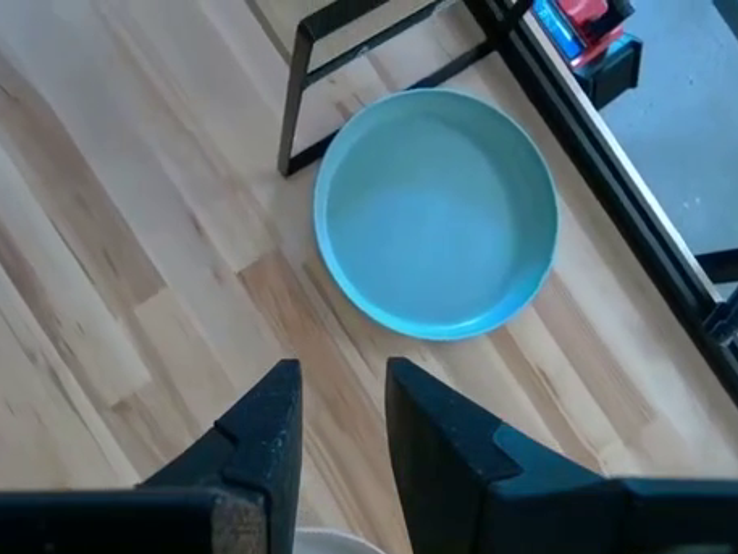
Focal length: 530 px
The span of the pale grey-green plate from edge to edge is 0.187 m.
